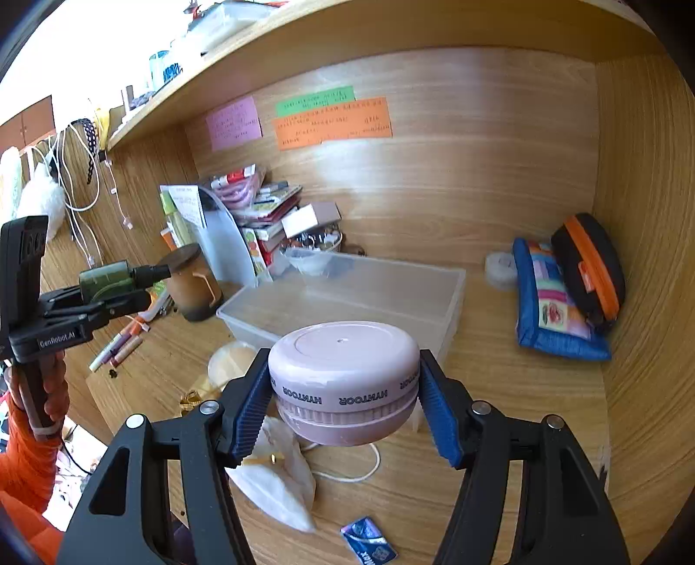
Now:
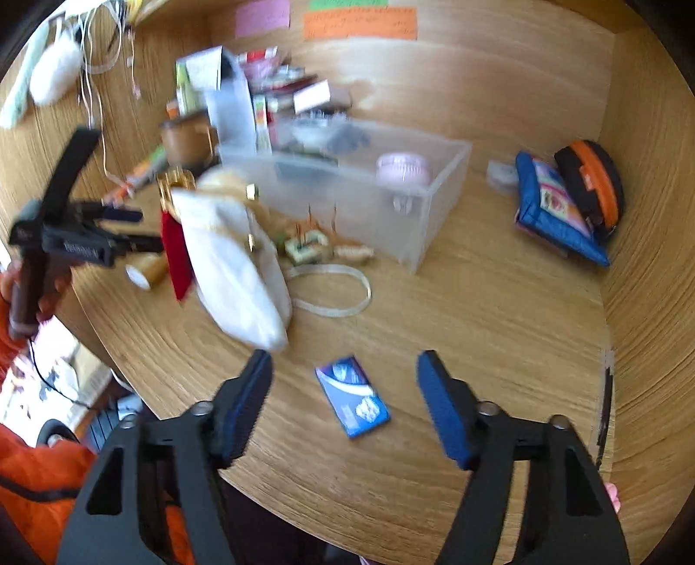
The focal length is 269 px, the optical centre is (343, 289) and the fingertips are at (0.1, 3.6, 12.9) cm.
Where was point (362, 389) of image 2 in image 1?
[376, 540]
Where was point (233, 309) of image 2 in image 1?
[273, 511]
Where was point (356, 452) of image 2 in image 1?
out of view
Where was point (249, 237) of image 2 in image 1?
[270, 456]
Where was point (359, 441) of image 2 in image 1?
out of view
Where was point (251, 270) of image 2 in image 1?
[278, 483]
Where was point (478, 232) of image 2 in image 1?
[479, 359]
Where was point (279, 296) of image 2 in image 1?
[304, 482]
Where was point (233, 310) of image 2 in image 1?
[272, 511]
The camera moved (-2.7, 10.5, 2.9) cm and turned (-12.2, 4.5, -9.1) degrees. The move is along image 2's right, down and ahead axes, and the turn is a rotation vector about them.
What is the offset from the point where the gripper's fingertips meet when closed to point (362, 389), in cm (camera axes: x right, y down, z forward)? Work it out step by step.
In image 1: (376, 540)
Lens distortion: too large to triangulate
Estimated depth ≈ 15.0 cm
Right of the camera ≈ 1.1 cm
Down from the camera ≈ 5.9 cm
From the fingertips = (right, down, depth) - fingertips = (1.1, 5.9, 15.0) - (0.1, 3.6, 12.9) = (1.0, 2.3, 2.1) cm
Between the fingers? no
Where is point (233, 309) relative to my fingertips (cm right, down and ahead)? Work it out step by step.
In image 1: (273, 511)
Lens distortion: too large to triangulate
Estimated depth ≈ 13.4 cm
Right of the camera ≈ -5.8 cm
Down from the camera ≈ 1.1 cm
From the fingertips = (right, down, depth) - fingertips = (-5.8, 1.1, 13.4) - (0.1, 3.6, 12.9) = (-5.9, -2.5, 0.5) cm
Between the fingers? no
